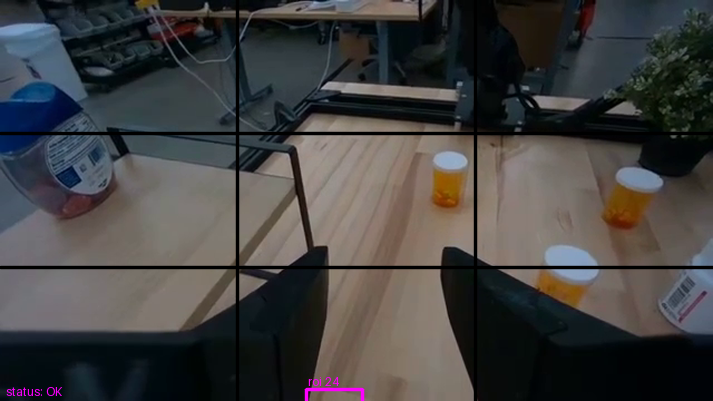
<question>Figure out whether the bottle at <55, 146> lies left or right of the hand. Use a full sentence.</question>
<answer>The bottle at <55, 146> lies to the gripper's left.</answer>
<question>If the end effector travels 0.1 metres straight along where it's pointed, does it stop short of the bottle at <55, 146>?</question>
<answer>yes</answer>
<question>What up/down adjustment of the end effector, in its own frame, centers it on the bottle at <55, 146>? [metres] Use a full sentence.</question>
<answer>In the wrist view, the vertical jog that puts the tool tip in line with the bottle at <55, 146> is 0.007 metres up.</answer>
